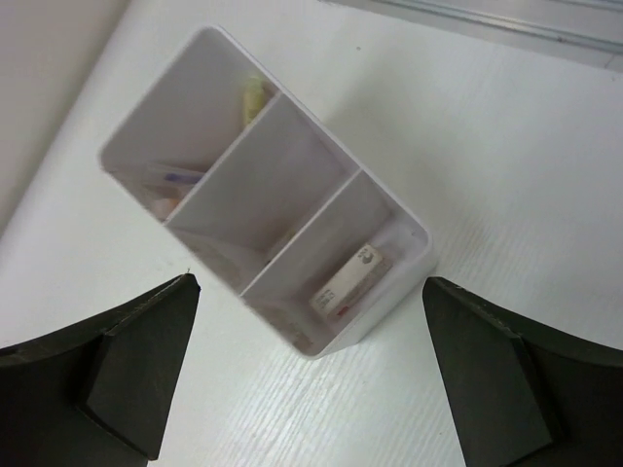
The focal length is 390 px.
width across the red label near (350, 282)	2cm
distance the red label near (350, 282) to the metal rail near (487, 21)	23cm
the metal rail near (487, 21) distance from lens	30cm
